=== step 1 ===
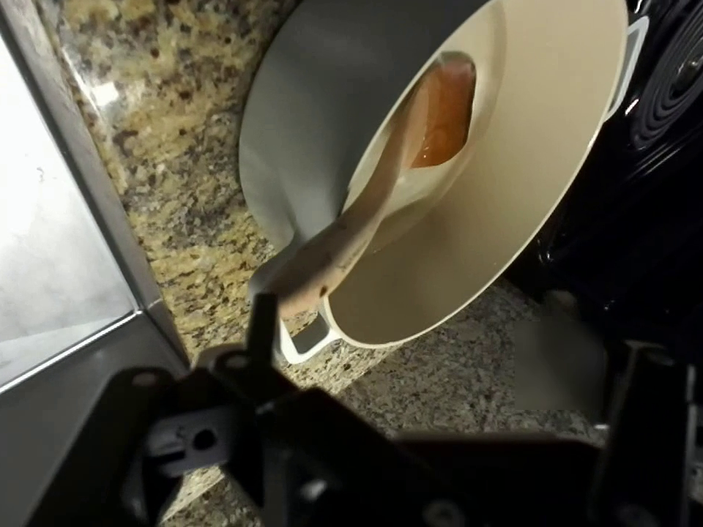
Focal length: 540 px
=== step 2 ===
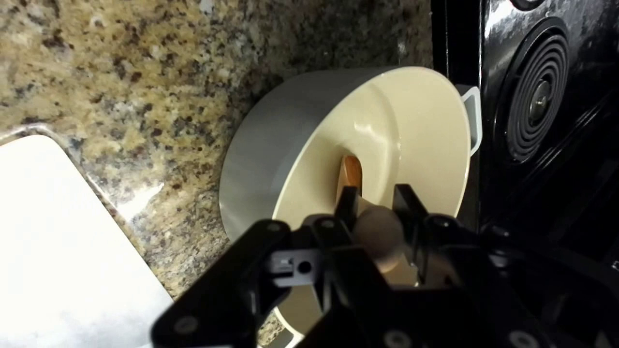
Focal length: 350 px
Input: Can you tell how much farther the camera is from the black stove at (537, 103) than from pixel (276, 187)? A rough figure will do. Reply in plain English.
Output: About 31 cm further away.
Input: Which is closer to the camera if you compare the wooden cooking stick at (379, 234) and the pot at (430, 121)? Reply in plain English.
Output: The closer one is the wooden cooking stick.
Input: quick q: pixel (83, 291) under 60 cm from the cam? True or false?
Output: true
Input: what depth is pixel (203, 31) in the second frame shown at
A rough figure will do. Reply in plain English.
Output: Pixel (203, 31) in the second frame shown sits about 26 cm away.
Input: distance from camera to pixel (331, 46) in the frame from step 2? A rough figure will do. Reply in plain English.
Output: Close to 34 cm.
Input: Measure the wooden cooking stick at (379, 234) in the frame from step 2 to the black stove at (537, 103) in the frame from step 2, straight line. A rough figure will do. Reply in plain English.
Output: I get 52 cm.
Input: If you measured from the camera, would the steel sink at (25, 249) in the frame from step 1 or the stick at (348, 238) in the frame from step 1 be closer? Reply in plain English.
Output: Should be the stick.
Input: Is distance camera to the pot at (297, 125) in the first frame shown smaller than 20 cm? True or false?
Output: false
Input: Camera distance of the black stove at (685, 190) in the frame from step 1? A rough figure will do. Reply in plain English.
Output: Approximately 73 cm.
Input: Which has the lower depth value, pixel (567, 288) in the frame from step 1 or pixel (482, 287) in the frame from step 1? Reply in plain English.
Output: It looks like pixel (482, 287) in the frame from step 1 is nearer.
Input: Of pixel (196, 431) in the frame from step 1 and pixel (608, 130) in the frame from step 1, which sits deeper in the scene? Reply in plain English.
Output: Pixel (608, 130) in the frame from step 1, I'd say.
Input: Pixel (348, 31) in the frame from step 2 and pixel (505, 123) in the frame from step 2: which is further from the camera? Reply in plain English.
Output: Pixel (505, 123) in the frame from step 2 is the more distant one.
